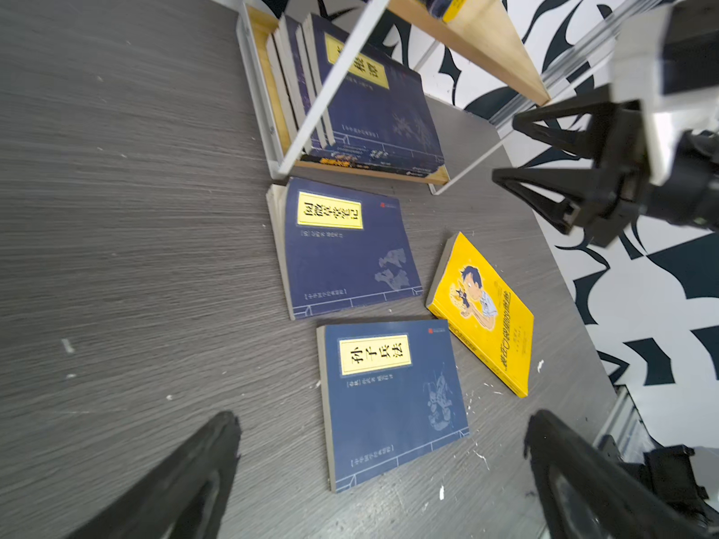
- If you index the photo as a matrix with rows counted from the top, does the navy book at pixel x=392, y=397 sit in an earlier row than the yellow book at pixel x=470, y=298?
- No
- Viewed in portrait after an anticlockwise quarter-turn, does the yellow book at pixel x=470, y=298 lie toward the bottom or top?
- Top
